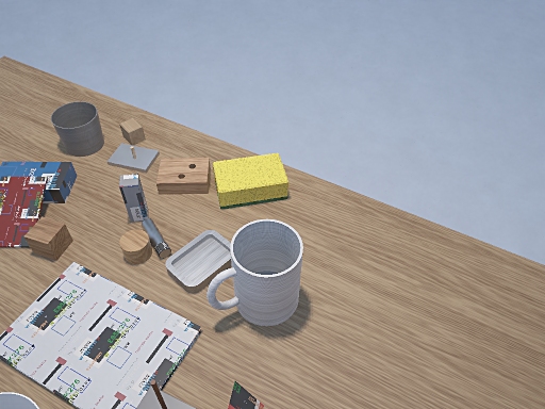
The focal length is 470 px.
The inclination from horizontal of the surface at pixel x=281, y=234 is 90°.
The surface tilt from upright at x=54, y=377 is 90°.
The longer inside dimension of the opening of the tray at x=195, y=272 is 7.2 centimeters.
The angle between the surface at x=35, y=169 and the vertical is 90°.
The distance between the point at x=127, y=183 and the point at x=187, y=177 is 10.8 centimeters.
